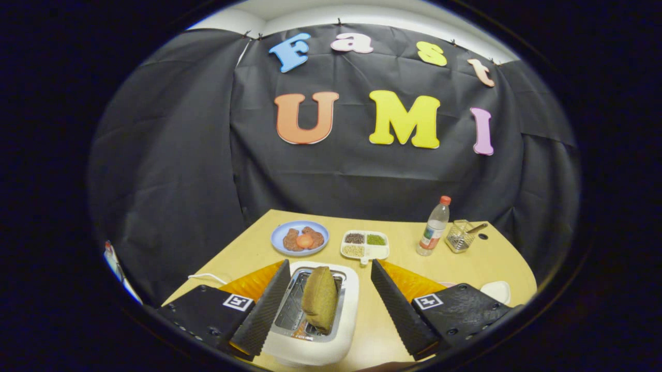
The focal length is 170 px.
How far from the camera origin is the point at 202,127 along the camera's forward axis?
0.518 meters

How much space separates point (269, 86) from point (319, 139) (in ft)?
1.534

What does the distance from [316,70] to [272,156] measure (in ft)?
1.943

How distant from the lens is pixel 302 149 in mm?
784

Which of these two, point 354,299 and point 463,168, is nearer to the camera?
point 354,299

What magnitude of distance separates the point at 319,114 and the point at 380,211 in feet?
2.078

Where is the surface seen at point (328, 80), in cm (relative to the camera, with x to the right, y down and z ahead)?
(-3.5, -63.5, 66.8)

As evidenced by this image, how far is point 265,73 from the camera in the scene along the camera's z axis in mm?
632

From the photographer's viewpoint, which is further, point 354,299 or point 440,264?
point 440,264

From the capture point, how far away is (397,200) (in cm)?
80.3

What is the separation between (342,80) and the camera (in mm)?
660

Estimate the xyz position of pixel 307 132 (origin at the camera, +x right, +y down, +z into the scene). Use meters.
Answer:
(-0.133, -0.319, 0.756)

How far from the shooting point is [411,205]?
80.2 centimetres

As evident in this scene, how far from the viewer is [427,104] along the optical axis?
0.636 meters

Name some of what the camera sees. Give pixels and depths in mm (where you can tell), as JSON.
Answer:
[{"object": "white toaster", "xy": [315, 310]}, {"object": "clear bottle", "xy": [433, 227]}, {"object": "white dish", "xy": [496, 290]}, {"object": "blue plate", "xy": [299, 238], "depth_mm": 533}, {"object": "wire basket", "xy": [459, 236]}, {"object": "wooden table", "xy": [465, 261], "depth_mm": 387}]

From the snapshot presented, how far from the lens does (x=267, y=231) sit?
59.1 cm

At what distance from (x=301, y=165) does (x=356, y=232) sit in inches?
17.84

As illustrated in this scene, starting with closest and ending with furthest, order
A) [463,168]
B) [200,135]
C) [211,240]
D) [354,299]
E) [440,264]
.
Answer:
[354,299] < [440,264] < [200,135] < [211,240] < [463,168]
